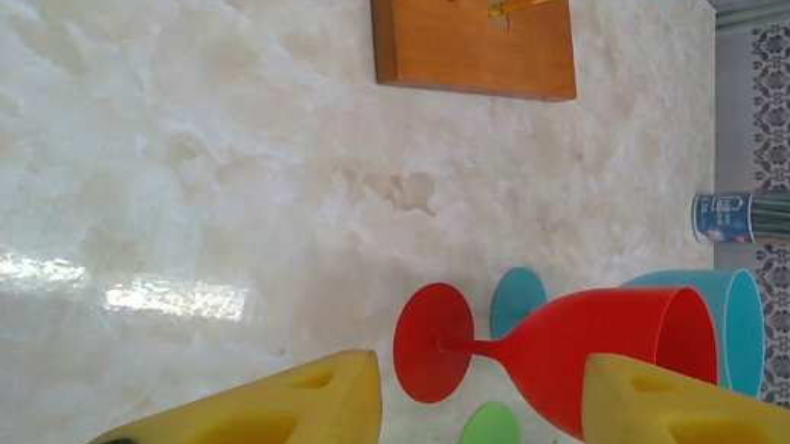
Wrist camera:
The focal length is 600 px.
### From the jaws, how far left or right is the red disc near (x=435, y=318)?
Left 30 millimetres

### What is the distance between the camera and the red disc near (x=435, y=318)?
387 millimetres

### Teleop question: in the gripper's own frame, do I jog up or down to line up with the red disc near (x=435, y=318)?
Down

